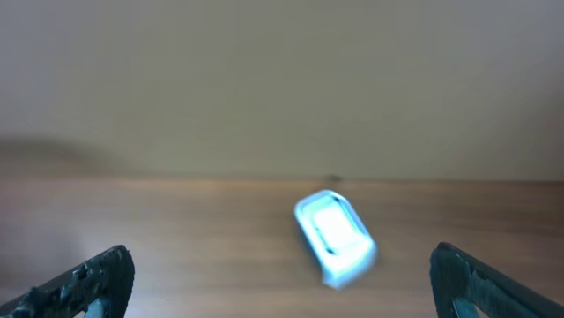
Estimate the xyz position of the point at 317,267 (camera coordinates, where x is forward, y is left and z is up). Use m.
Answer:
(0.484, -0.060, -0.182)

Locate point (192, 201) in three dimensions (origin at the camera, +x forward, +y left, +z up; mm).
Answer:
(566, 178, -83)

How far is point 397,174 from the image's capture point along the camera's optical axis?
0.621 m

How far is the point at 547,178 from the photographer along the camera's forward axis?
64.9 centimetres

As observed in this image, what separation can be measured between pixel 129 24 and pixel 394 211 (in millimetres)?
552

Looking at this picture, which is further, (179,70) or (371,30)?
(179,70)

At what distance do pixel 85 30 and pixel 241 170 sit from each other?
13.40 inches

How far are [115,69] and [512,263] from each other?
0.740 m

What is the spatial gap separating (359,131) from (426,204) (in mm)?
223

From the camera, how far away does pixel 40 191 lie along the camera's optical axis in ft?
1.852

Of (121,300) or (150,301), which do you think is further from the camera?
(150,301)

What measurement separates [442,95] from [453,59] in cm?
6.5

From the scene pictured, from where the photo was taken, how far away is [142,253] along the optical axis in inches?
19.14

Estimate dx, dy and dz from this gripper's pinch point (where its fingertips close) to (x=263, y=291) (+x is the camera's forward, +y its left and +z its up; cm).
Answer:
(35.6, 3.0, -17.4)

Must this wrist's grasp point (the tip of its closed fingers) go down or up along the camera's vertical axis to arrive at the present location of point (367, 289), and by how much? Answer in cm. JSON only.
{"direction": "down", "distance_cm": 17.6}

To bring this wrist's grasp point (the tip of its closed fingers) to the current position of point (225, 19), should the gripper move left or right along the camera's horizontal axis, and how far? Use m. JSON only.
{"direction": "left", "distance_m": 0.075}

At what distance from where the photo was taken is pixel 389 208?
580mm

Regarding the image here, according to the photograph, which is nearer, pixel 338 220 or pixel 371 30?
pixel 371 30

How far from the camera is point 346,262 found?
432 millimetres

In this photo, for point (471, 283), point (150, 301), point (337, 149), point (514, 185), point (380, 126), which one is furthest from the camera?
point (514, 185)

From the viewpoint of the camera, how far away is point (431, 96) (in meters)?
0.478

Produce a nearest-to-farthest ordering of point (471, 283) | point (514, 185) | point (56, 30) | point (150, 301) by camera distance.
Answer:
point (471, 283), point (56, 30), point (150, 301), point (514, 185)

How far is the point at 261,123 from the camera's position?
1.665 feet

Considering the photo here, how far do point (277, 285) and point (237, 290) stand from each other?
63 mm

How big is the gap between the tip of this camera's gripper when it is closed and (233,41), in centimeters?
37.1

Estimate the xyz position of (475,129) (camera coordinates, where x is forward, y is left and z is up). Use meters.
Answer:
(0.535, -0.364, 0.057)

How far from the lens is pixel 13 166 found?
1.847ft
